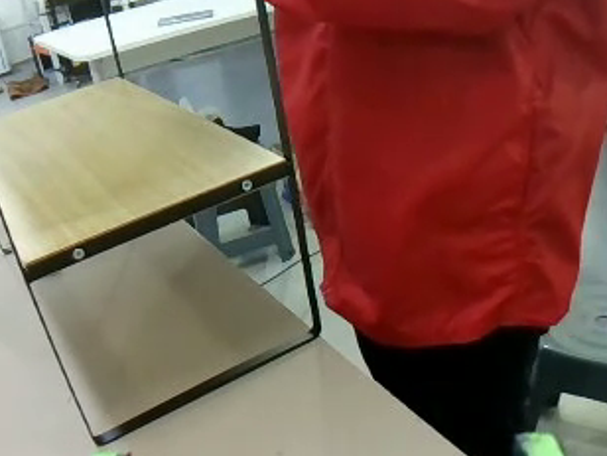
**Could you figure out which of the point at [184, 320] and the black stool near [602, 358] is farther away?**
The black stool near [602, 358].

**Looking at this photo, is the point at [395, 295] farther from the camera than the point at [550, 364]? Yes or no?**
No.

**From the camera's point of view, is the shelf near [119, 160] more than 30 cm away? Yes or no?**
Yes.

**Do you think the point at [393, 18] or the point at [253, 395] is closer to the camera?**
The point at [393, 18].

